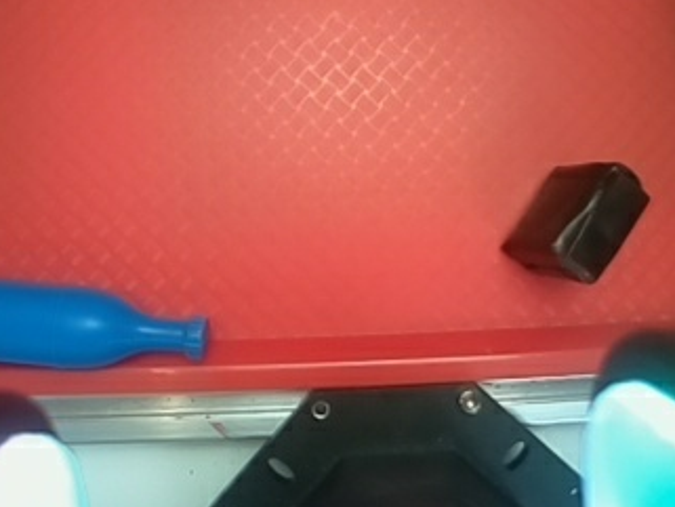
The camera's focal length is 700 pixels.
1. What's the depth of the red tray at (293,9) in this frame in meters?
0.293
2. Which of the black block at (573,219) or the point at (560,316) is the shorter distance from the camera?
black block at (573,219)
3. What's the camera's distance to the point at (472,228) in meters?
0.293
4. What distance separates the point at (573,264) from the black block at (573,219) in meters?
0.016
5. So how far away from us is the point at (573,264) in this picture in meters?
0.255
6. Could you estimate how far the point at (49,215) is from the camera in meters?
0.292
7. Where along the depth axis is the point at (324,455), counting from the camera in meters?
0.269
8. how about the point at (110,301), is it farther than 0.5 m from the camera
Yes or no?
no
